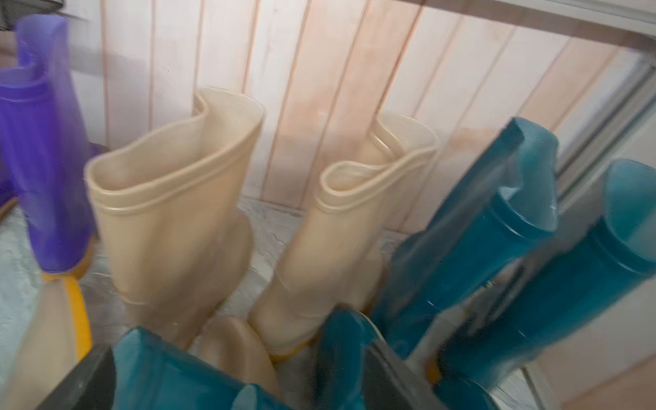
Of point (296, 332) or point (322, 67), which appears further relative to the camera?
point (322, 67)

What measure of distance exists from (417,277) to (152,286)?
0.261m

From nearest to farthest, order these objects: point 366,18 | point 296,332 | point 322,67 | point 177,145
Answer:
point 177,145
point 296,332
point 366,18
point 322,67

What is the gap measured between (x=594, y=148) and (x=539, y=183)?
1.020 ft

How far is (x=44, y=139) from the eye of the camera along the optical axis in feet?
0.802

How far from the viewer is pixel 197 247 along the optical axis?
10.51 inches

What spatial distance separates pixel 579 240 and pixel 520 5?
29.2 cm

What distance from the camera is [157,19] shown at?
432 millimetres

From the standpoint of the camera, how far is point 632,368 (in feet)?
1.745

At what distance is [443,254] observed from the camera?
1.175 ft

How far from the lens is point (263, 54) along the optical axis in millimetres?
480

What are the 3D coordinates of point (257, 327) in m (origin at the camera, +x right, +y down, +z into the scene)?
(-0.083, 0.128, 0.397)

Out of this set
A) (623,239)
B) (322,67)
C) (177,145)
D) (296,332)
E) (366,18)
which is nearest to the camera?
(177,145)

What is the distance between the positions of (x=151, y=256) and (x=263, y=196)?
0.414 m

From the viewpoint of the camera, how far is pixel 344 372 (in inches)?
14.64

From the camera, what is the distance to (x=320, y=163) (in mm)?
598

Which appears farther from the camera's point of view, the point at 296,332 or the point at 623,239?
the point at 296,332

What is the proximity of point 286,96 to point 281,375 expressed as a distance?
35.3 cm

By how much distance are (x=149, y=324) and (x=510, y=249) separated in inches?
11.86

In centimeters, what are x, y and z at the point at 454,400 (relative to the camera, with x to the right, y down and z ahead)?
(11.5, 17.7, 40.4)

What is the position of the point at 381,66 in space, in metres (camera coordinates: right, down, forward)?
(0.070, -0.182, 0.504)

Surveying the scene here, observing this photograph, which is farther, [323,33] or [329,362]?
[323,33]

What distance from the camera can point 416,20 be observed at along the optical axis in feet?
1.543
